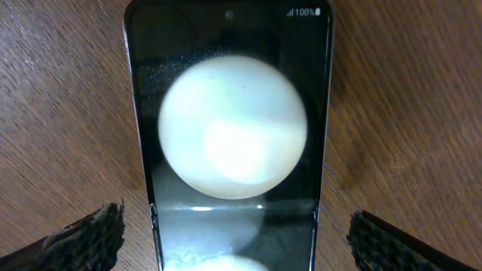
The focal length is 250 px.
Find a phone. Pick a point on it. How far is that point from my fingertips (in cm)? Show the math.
Where the fingertips would meet: pixel (239, 222), depth: about 9.5 cm
Phone: pixel (233, 229), depth: about 11.0 cm
Forward = object depth - fingertip depth = 11.0 - 9.5 = 1.5 cm
Right of the fingertips: about -0.3 cm
Down from the fingertips: about 0.9 cm
Total distance = sqrt(forward^2 + right^2 + down^2) = sqrt(1.5^2 + (-0.3)^2 + 0.9^2) = 1.8 cm
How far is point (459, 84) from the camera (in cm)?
10.2
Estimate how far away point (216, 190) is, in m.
0.10
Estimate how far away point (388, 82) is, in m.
0.10
